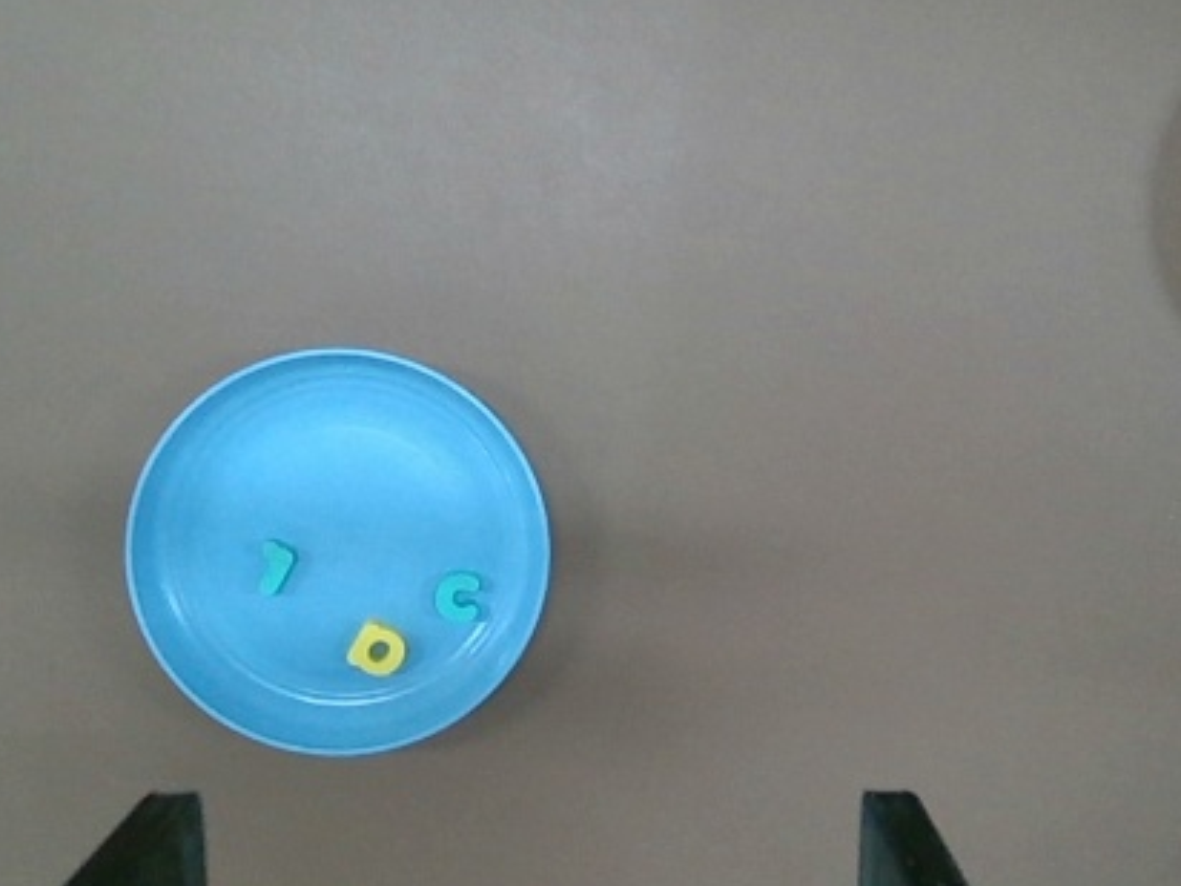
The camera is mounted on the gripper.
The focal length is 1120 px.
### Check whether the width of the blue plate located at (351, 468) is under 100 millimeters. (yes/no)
no

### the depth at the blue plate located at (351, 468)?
54.4 centimeters

